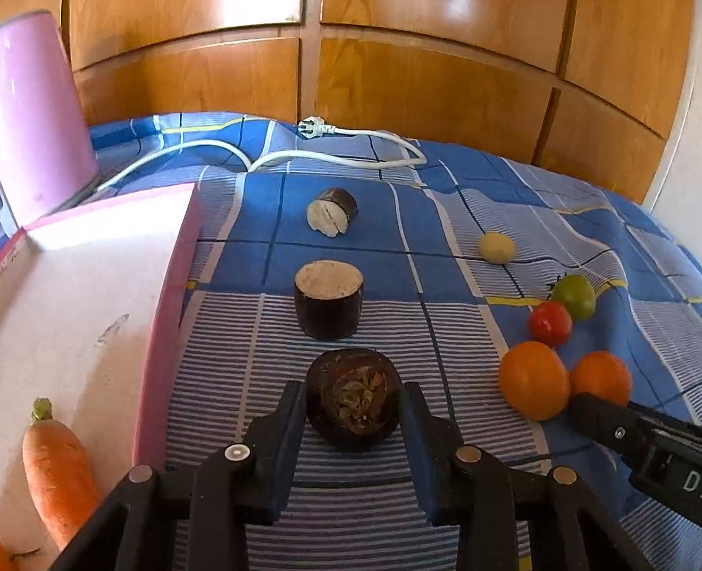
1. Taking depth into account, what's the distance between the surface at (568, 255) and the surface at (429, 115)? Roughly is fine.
29 centimeters
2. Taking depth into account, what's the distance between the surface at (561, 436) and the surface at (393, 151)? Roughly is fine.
34 centimeters
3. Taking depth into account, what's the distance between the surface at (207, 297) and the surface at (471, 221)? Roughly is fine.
22 centimeters
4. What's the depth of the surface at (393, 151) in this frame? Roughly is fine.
36 centimeters
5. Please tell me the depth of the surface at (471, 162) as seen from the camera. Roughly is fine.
39 centimeters
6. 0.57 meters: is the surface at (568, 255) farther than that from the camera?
no
